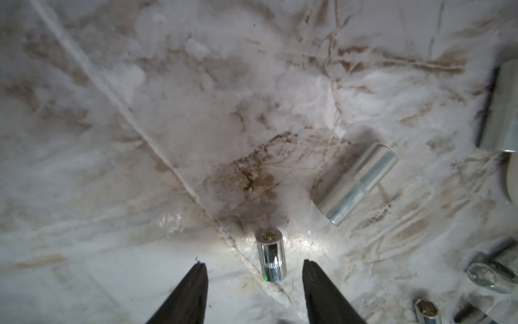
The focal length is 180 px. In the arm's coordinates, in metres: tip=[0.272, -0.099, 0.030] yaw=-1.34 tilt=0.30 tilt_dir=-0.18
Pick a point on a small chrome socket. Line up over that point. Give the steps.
Small chrome socket: at (271, 257)
Going straight down, the gripper lands at: (252, 246)
Offset right in the image ≈ 0.009 m
Offset up in the image ≈ 0.001 m
Image right, in the arm's axes = (cos(yaw), sin(yaw)) = (cos(-1.34), sin(-1.34)) = (0.229, -0.973)
Image up, in the arm's axes = (-sin(yaw), cos(yaw)) = (0.973, 0.229)
Move = offset right × image right + offset up × image up = 0.009 × (0.229, -0.973) + 0.001 × (0.973, 0.229) = (0.003, -0.009) m
New position = tip + move = (0.272, -0.099) + (0.003, -0.009) = (0.275, -0.108) m
Distance to move = √(0.003² + (-0.009)²) = 0.009 m
Lined up already (within 0.02 m)? 0.009 < 0.02, so yes
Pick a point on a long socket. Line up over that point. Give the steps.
Long socket: at (355, 183)
Going straight down, the gripper lands at: (252, 246)
Offset right in the image ≈ 0.056 m
Offset up in the image ≈ 0.040 m
Image right, in the arm's axes = (cos(yaw), sin(yaw)) = (cos(-1.34), sin(-1.34)) = (0.229, -0.973)
Image up, in the arm's axes = (-sin(yaw), cos(yaw)) = (0.973, 0.229)
Move = offset right × image right + offset up × image up = 0.056 × (0.229, -0.973) + 0.040 × (0.973, 0.229) = (0.052, -0.045) m
New position = tip + move = (0.272, -0.099) + (0.052, -0.045) = (0.324, -0.144) m
Distance to move = √(0.052² + (-0.045)²) = 0.069 m
Lined up already (within 0.02 m)? 0.069 ≥ 0.02, so no
